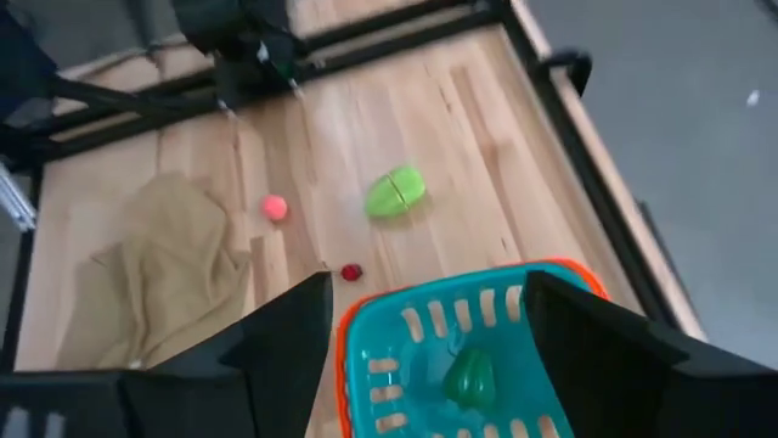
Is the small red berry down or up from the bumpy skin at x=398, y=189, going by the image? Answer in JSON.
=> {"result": "down"}
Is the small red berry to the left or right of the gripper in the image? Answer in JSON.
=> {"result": "left"}
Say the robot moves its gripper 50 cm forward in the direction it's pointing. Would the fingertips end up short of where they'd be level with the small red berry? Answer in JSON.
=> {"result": false}
